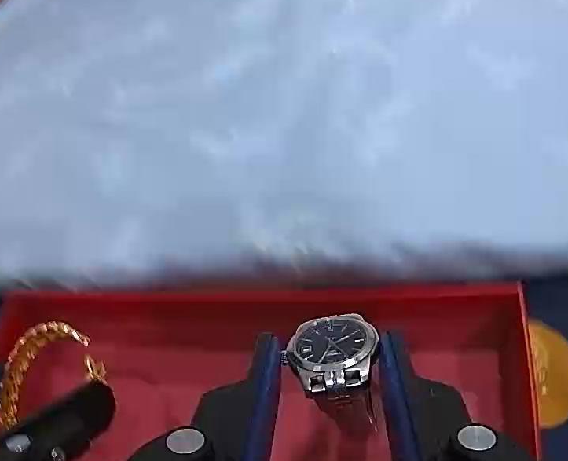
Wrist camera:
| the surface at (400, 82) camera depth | 10.7 in |
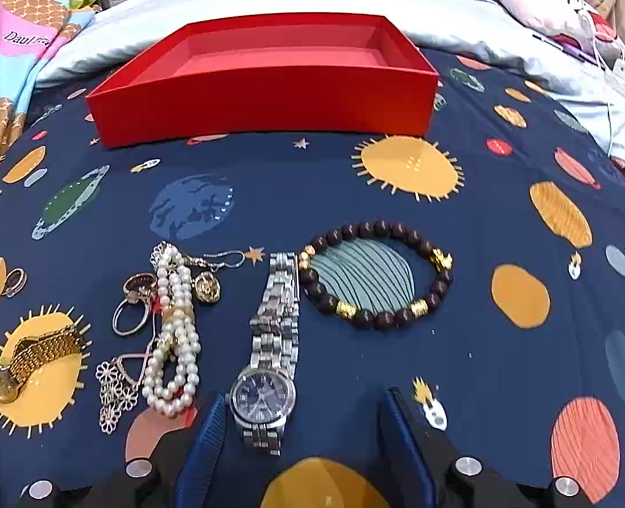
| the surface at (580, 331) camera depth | 5.4 in |
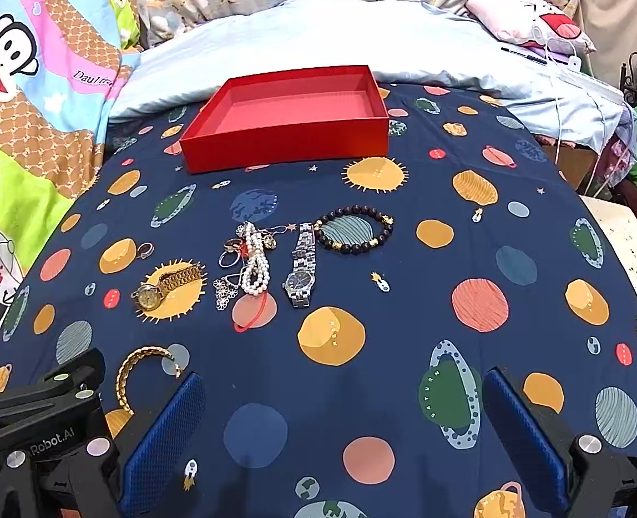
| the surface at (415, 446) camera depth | 7.0 in |
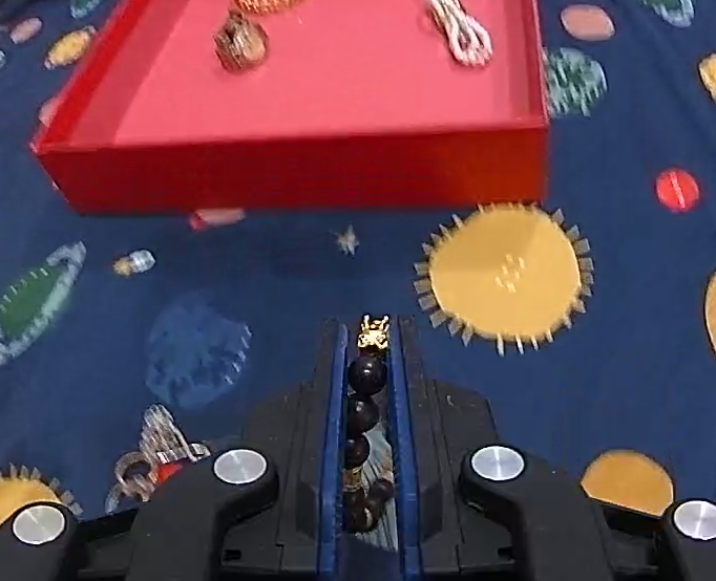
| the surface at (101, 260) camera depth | 12.2 in |
